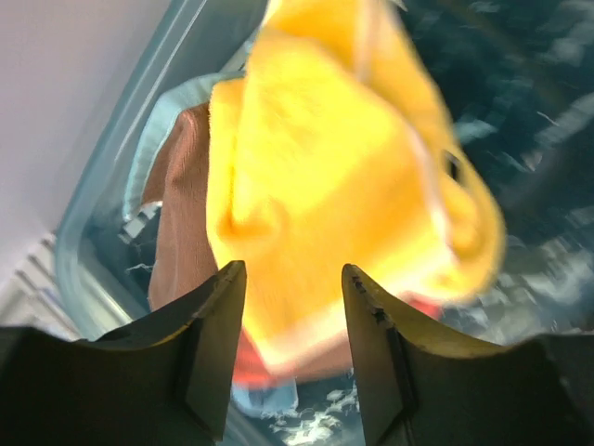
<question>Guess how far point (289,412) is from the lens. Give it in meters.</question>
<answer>0.345 meters</answer>
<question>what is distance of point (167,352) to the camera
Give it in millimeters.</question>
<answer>64 millimeters</answer>
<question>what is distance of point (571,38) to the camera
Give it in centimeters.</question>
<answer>20.9 centimeters</answer>
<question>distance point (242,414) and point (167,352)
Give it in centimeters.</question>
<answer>34.2 centimeters</answer>
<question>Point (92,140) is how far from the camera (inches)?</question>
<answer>12.1 inches</answer>
